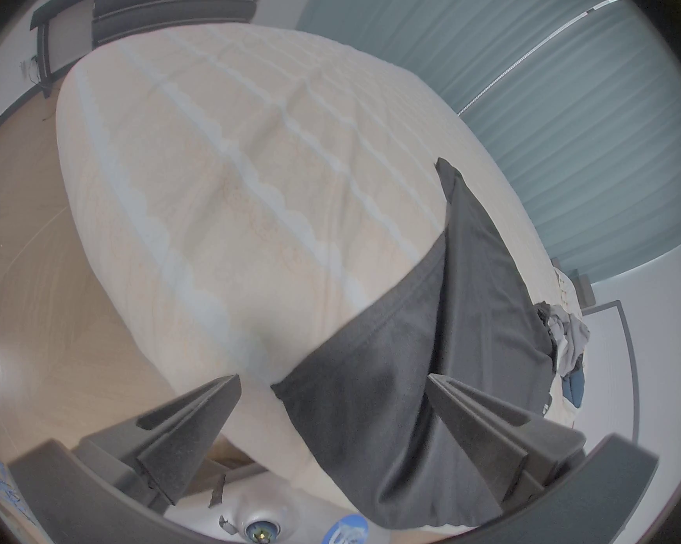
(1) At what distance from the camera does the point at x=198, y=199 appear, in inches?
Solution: Roughly 4.0 in
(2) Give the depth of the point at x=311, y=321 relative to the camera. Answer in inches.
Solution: Roughly 4.5 in
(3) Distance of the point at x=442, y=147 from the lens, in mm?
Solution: Roughly 354 mm
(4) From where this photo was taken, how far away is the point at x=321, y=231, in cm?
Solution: Roughly 13.8 cm
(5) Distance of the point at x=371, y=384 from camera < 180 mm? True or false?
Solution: True
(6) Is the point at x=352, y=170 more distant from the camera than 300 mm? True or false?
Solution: False
